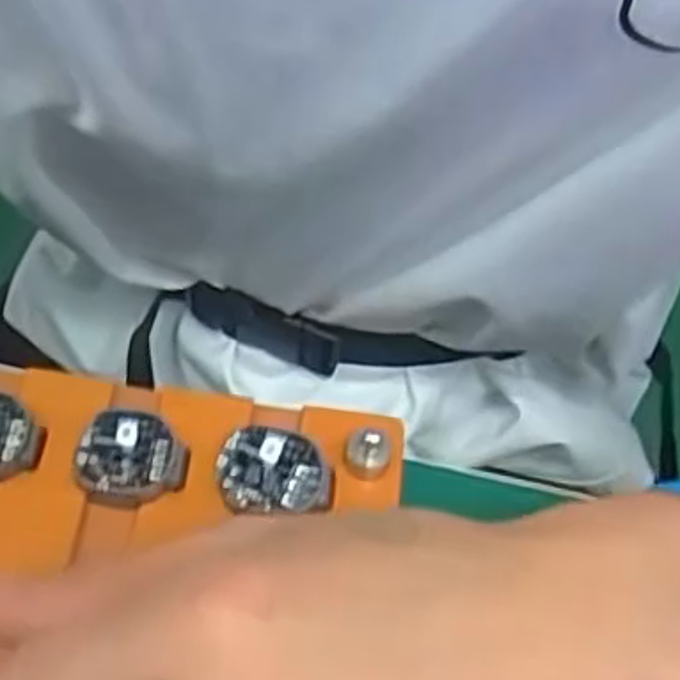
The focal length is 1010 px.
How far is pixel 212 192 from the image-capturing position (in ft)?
1.140

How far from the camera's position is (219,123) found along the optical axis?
0.310 m

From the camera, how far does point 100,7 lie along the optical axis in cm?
27.7

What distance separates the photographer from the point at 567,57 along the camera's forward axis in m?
0.274

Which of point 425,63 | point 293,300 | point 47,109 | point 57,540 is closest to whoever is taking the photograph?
point 57,540

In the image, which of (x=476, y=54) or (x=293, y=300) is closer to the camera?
(x=476, y=54)

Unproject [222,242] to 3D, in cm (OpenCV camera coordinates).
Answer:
(-4.6, -3.8, 39.0)

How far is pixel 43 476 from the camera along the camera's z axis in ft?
0.872

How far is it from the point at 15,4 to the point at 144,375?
0.720 feet

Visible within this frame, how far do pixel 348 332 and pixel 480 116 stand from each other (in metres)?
0.172

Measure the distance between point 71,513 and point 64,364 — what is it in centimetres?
26.1

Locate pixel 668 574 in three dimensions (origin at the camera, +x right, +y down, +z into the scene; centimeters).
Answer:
(7.1, 5.0, 22.6)

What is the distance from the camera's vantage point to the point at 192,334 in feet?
1.604

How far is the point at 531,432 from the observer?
1.559 ft

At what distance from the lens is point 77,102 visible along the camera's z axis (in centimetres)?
30.9

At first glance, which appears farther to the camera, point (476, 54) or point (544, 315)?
point (544, 315)

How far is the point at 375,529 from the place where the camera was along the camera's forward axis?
0.210 meters

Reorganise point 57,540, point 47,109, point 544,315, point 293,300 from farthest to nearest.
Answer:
point 293,300 > point 544,315 > point 47,109 > point 57,540

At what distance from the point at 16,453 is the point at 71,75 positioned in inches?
4.56

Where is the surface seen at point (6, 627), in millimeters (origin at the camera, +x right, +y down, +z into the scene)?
(-68, 58, 202)

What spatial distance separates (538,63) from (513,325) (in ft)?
0.412

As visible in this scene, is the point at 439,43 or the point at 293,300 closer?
the point at 439,43
